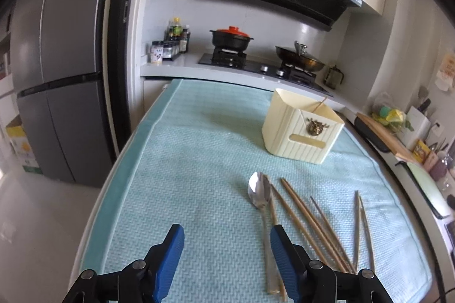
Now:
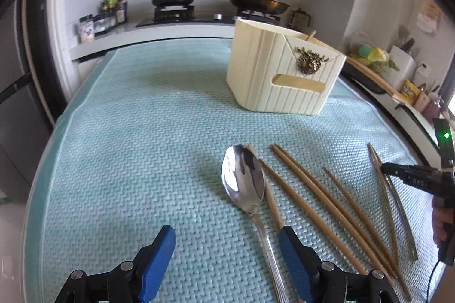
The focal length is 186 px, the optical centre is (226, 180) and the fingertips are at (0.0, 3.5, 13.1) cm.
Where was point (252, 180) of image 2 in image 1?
[264, 190]
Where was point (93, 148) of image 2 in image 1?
[170, 153]
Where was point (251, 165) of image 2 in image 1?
[265, 182]
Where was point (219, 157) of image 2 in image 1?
[248, 178]
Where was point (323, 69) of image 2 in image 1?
[325, 132]
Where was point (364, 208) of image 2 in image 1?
[336, 229]
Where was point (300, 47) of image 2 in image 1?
[310, 118]
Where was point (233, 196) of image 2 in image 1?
[251, 196]
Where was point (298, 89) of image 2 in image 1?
[306, 145]
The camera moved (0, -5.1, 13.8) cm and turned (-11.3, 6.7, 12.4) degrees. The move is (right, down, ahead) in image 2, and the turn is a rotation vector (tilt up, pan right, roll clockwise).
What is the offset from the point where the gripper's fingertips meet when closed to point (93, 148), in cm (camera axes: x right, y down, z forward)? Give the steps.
Same point in image 1: (170, 153)
Lens distortion: too large to triangulate
Depth by eye ≈ 18.7 cm
Right of the camera ≈ -16.5 cm
Down from the camera ≈ -4.1 cm
Offset = (right, down, depth) - fingertips = (-16.5, -4.1, 18.7) - (0.0, 3.5, 13.1) = (-16.5, -7.6, 5.6) cm
Is that point where the fingertips would close? no
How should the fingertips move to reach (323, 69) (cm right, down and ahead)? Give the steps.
Same point in image 1: (325, 132)
Lens distortion: too large to triangulate
Depth by eye ≈ 20.5 cm
Right of the camera ≈ 14.0 cm
Down from the camera ≈ -16.1 cm
Offset = (right, down, depth) - fingertips = (14.0, -16.1, 20.5) - (0.0, 3.5, 13.1) = (14.0, -19.6, 7.4) cm
Is that point where the fingertips would close? no
